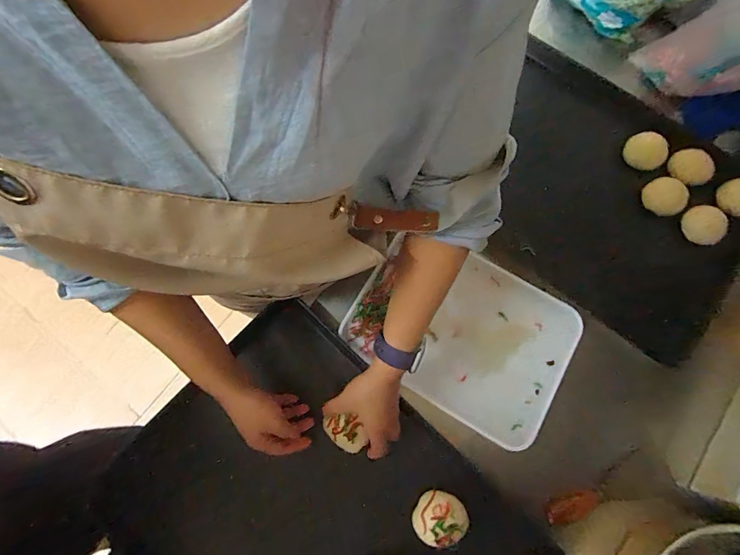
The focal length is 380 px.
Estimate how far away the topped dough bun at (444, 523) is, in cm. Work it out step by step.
Opposite edges: (439, 490), (439, 549)
Physical span: about 7.9 cm
Span in pixels = 549 - 490 = 59 px
Distance = focal length * physical span / span in pixels = 380 * 7.9 / 59 = 50.9 cm
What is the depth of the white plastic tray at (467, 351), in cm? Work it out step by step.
Opposite edges: (367, 279), (556, 391)
Physical span: about 34.0 cm
Span in pixels = sqrt((556 - 367)^2 + (391 - 279)^2) = 220 px
Distance = focal length * physical span / span in pixels = 380 * 34.0 / 220 = 58.7 cm
